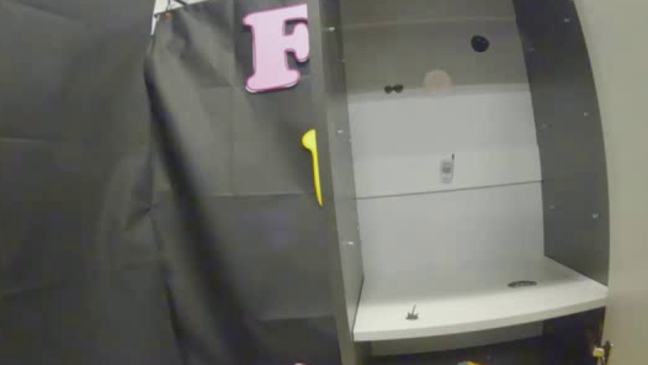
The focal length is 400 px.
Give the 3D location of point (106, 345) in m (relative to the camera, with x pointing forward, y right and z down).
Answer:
(0.893, -0.614, 0.519)

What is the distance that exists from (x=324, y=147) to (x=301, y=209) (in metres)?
0.695

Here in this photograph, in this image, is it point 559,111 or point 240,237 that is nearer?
point 559,111

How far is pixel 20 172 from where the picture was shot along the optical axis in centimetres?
76.0

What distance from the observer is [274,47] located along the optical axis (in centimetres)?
123.0

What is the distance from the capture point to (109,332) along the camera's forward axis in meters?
0.916

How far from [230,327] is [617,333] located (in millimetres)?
1040

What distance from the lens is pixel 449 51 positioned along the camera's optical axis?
2.482 ft

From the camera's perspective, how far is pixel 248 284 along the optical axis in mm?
1127

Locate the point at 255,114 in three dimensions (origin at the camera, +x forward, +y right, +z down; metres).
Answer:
(1.203, -0.216, -0.241)

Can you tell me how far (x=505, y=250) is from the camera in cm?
73.6

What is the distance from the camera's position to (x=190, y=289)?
3.765 ft

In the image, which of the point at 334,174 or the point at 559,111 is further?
the point at 559,111

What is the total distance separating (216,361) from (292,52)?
1.171 meters

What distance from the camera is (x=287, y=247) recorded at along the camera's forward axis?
112.4cm

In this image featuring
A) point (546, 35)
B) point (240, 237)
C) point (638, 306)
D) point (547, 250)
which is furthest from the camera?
point (240, 237)

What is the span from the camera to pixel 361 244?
77.8 centimetres

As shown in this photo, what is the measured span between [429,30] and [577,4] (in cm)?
36.6

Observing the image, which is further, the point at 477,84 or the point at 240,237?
the point at 240,237

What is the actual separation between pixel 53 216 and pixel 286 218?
0.660m

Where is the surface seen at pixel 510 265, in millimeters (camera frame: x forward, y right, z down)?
(689, 359, 188)

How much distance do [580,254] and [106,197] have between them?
1156mm

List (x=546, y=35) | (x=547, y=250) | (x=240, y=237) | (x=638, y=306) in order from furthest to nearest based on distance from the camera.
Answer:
(x=240, y=237)
(x=547, y=250)
(x=546, y=35)
(x=638, y=306)
